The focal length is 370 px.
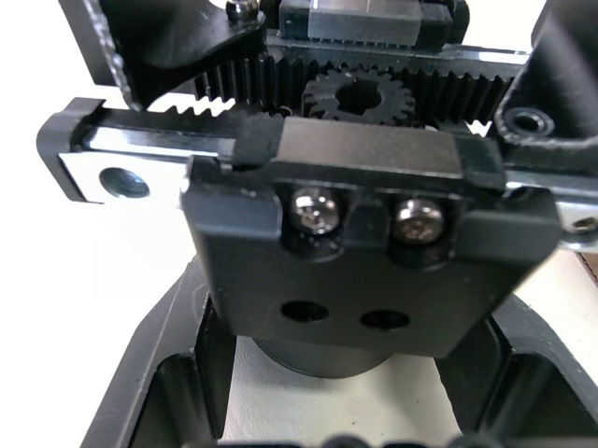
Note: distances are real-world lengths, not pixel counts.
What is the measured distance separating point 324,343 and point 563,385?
3.8 centimetres

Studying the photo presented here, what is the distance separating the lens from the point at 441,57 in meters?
0.071

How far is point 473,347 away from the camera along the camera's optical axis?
7.0 cm

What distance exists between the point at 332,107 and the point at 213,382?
0.053m

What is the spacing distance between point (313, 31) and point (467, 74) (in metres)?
0.030

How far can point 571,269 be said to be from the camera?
0.118 meters

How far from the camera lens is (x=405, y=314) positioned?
2.22 inches

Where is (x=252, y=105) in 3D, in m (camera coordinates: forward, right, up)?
(0.072, -0.009, 0.023)

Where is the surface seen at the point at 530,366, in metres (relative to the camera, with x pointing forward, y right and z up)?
(0.061, 0.039, -0.024)

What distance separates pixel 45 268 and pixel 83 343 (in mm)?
29

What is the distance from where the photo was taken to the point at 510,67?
70 millimetres

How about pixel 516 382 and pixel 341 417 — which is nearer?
pixel 516 382

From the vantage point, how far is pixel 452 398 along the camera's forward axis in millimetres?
77

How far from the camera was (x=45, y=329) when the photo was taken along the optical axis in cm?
9.8

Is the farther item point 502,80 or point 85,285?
point 85,285

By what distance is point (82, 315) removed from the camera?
0.101 metres

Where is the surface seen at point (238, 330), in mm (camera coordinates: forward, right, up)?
(64, -10, -19)

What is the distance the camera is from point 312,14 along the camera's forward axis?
69mm

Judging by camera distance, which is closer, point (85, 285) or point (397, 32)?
point (397, 32)

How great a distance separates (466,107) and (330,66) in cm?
2.8

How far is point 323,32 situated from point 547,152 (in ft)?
0.148
